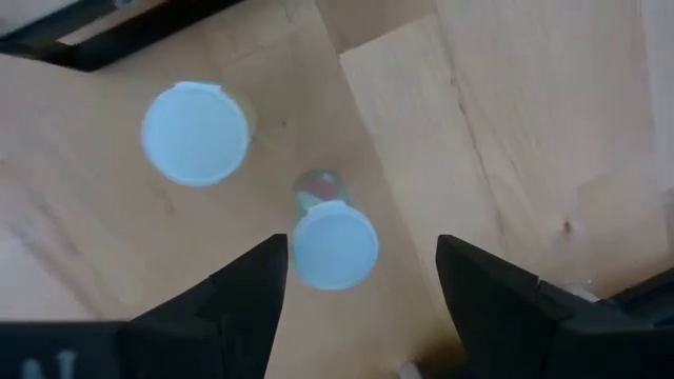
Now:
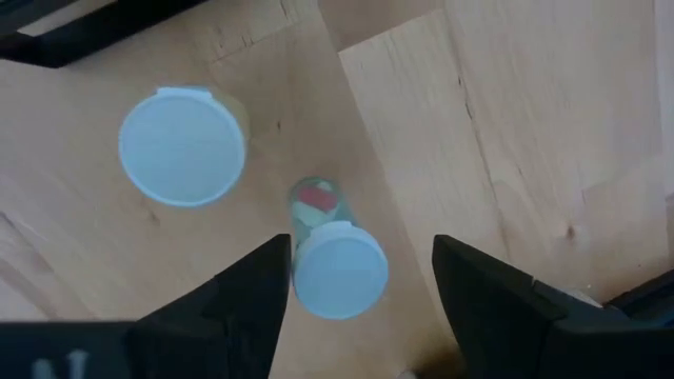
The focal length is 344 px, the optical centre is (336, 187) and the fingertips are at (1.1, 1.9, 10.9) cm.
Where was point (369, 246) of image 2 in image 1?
[361, 223]
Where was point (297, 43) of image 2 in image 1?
[301, 47]
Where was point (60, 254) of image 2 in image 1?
[89, 239]
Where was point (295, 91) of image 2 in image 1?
[299, 91]
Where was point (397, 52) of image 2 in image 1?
[394, 54]
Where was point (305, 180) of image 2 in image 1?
[309, 172]
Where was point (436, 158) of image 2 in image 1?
[432, 152]
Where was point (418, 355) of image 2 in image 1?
[418, 348]
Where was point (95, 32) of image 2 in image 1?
[122, 40]
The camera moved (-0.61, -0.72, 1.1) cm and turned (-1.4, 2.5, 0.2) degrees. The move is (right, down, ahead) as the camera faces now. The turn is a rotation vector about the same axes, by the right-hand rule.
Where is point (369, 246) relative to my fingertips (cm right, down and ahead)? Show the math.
In image 1: (361, 223)
Lens distortion: small
Without the rotation = (361, 223) rotated by (1.4, -2.5, -0.2) degrees = (346, 214)
Disparity in y = 214 − 246 = -32 px
Pixels from centre = 214 − 187 = 27 px
Depth = (focal length × move down − pixels from centre × move ahead) / disparity = (344 × (-0.72) − 27 × 1.1) / (-32) = (-247.68 − 29.7) / (-32) = -277.38 / (-32) = 8.7 cm
Right of the camera = (x − centre x) × depth / focal length = (369 − 336) × 8.7 / 344 = 0.8 cm
Down from the camera = (y − centre y) × depth / focal length = (246 − 187) × 8.7 / 344 = 1.5 cm
From the fingertips = (right, down, depth) − fingertips = (0.8, 1.5, 8.7) − (1.1, 1.9, 10.9) = (-0.3, -0.4, -2.2) cm
Would closing now pinch that exact spot? maybe
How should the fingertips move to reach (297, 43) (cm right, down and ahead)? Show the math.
In image 1: (301, 47)
Lens distortion: small
Without the rotation = (301, 47) rotated by (1.4, -2.5, -0.2) degrees = (285, 36)
Disparity in x = 285 − 297 = -12 px
Pixels from centre = 285 − 336 = -51 px
Depth = (focal length × move right − pixels from centre × move ahead) / disparity = (344 × (-0.61) − (-51) × 1.1) / (-12) = (-209.84 − (-56.1)) / (-12) = -153.74 / (-12) = 12.8 cm
Right of the camera = (x − centre x) × depth / focal length = (297 − 336) × 12.8 / 344 = -1.5 cm
Down from the camera = (y − centre y) × depth / focal length = (43 − 187) × 12.8 / 344 = -5.4 cm
From the fingertips = (right, down, depth) − fingertips = (-1.5, -5.4, 12.8) − (1.1, 1.9, 10.9) = (-2.6, -7.3, 1.9) cm
Would closing now pinch that exact spot? no
